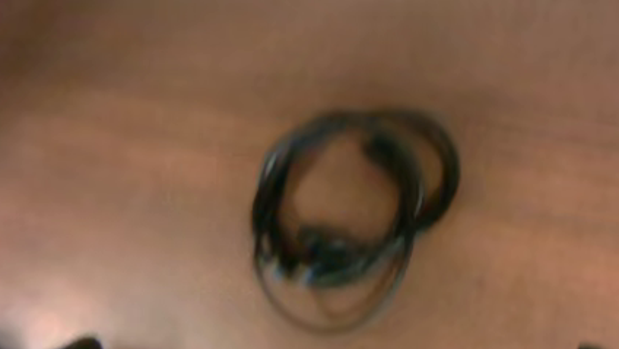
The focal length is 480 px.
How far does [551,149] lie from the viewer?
13.60 inches

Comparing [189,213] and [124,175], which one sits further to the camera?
[124,175]

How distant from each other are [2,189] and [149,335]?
13.06 inches

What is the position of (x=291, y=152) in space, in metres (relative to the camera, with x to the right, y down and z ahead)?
(-0.016, -0.020, 0.435)

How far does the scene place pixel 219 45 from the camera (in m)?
0.560

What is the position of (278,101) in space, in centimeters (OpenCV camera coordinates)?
(-3.0, -7.3, 48.3)

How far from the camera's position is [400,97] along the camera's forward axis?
42.3 cm

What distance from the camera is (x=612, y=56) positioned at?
357 millimetres

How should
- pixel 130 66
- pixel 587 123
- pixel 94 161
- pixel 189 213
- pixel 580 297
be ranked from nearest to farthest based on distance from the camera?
1. pixel 580 297
2. pixel 587 123
3. pixel 189 213
4. pixel 94 161
5. pixel 130 66

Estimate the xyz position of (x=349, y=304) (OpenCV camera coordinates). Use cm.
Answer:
(3.1, 10.0, 36.1)

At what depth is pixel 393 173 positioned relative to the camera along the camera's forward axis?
39.3 cm

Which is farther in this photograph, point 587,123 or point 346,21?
point 346,21

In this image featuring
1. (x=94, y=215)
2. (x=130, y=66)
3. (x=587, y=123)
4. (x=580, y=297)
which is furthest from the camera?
(x=130, y=66)

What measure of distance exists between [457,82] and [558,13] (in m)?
0.102

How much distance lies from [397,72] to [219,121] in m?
0.192

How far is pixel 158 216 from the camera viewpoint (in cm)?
48.4

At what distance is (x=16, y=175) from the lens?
0.616 metres

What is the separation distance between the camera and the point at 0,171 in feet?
2.080

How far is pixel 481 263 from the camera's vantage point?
13.07 inches

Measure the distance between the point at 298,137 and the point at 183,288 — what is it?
0.172 metres

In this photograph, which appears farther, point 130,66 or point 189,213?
point 130,66

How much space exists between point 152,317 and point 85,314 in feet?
0.274

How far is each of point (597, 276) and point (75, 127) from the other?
1.916 feet
